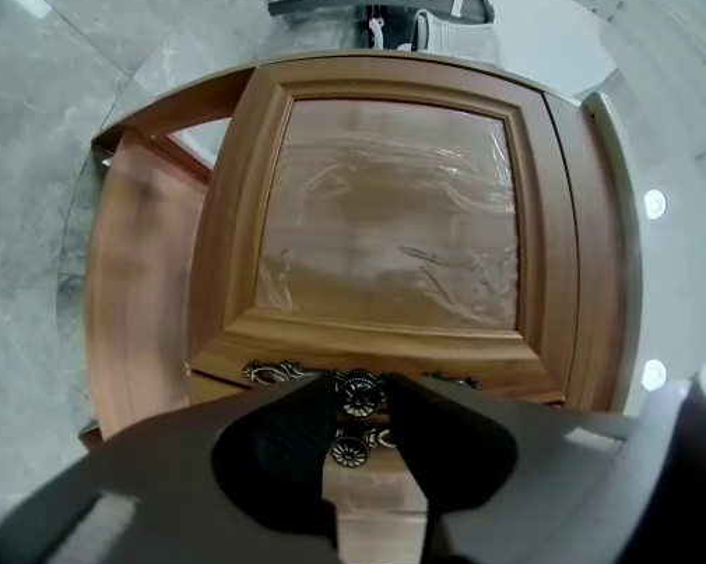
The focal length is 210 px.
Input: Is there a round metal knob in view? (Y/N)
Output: Y
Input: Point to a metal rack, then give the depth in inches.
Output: I can't find the metal rack in this picture.
